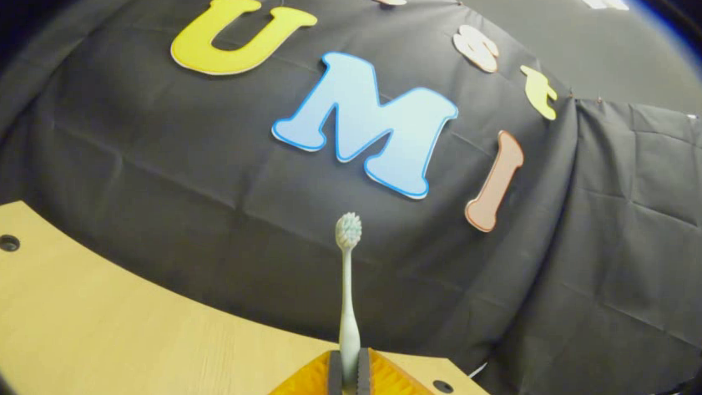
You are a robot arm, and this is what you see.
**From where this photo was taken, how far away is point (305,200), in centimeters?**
60.8 cm.

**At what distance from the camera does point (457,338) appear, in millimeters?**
760 mm.

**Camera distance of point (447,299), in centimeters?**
73.1 cm.

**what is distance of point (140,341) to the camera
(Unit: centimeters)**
23.9 cm.

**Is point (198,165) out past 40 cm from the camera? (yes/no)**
Yes.

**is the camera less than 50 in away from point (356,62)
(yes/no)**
Yes.

